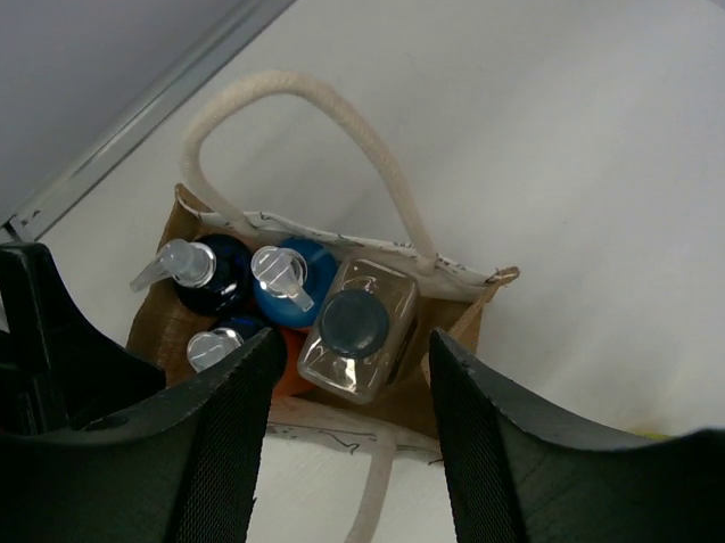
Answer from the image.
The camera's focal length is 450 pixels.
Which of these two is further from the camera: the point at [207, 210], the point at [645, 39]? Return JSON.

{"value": "point at [645, 39]"}

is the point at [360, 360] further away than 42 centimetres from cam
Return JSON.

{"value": false}

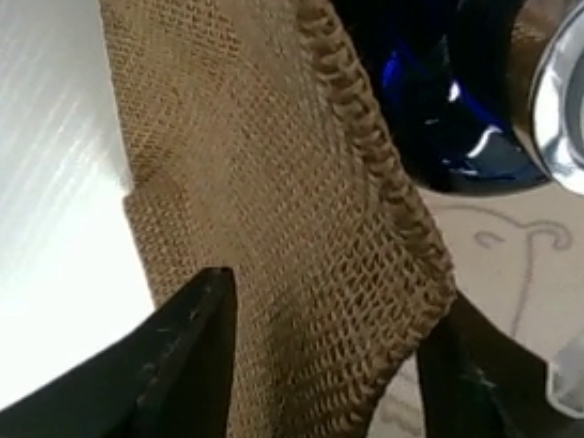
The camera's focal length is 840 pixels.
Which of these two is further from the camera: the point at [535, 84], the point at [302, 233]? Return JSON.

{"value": "point at [302, 233]"}

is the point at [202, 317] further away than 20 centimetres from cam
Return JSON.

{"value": false}

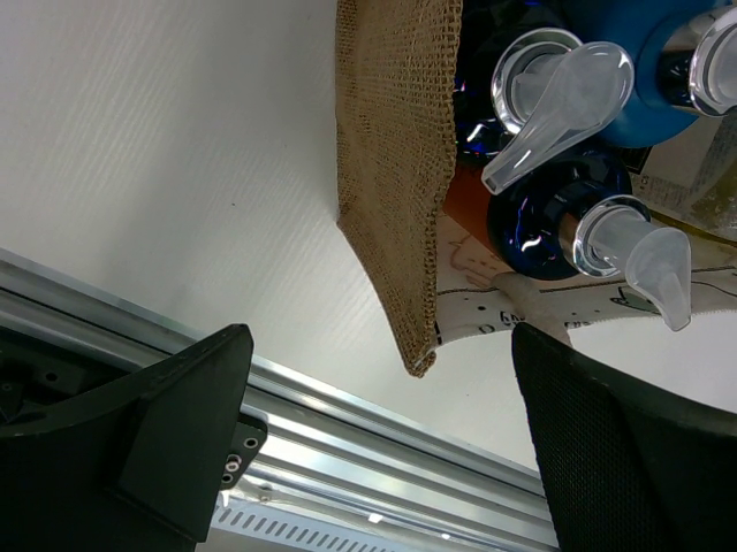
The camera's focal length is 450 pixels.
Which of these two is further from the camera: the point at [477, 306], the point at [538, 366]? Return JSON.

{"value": "point at [477, 306]"}

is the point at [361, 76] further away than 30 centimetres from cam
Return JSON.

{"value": false}

